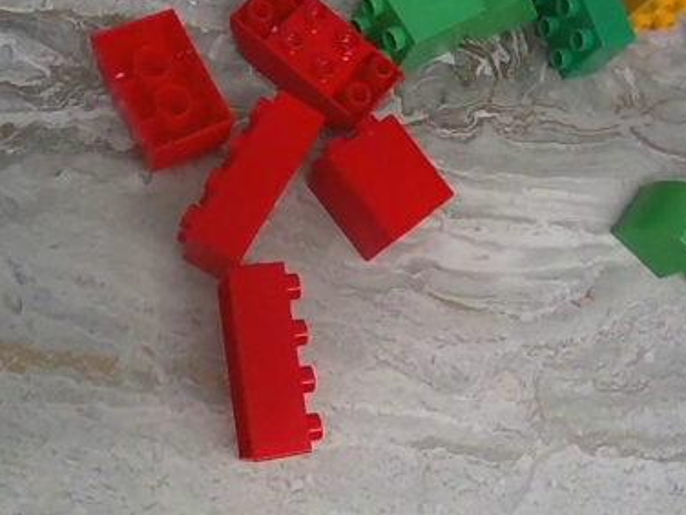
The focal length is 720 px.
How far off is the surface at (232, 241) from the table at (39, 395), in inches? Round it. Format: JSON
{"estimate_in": 3}
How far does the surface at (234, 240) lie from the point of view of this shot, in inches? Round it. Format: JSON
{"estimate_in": 9}
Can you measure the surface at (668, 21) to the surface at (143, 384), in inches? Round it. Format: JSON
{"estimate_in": 12}
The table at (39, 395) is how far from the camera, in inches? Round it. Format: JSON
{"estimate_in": 9}
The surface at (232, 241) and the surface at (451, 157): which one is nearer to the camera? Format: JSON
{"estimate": "surface at (232, 241)"}
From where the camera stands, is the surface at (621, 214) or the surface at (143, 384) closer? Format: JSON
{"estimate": "surface at (143, 384)"}
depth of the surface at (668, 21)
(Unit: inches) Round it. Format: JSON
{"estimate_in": 14}
